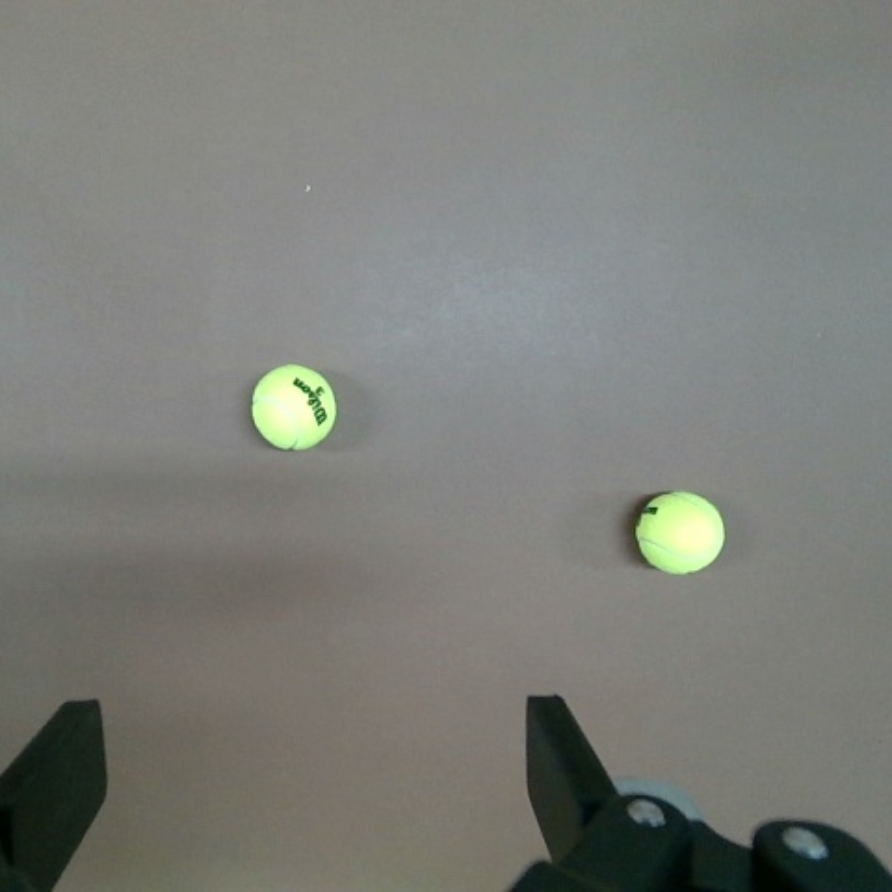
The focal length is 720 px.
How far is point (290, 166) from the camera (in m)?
0.599
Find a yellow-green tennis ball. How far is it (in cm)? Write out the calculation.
Location: (679, 530)
Opposite edges: (680, 493), (680, 573)
Apparent span = 573 − 493 = 80 px
Actual span ≈ 6.5 cm
Depth = focal length × actual span ÷ apparent span = 720 × 6.5 ÷ 80 = 58.5 cm
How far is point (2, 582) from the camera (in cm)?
63.6
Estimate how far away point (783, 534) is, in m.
0.633
